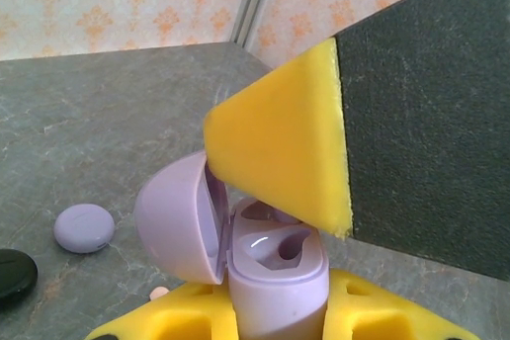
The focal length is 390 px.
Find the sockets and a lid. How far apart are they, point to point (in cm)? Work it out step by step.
Sockets: pixel (282, 246), depth ≈ 8.3 cm
Lid: pixel (176, 219), depth ≈ 7.0 cm
Difference across the image ≈ 2.1 cm
Depth difference = 8.3 - 7.0 = 1.3 cm
Total distance = sqrt(difference across the image^2 + depth difference^2) = sqrt(2.1^2 + 1.3^2) = 2.5 cm
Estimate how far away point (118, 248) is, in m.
0.359
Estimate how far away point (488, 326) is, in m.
0.453
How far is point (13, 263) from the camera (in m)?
0.295
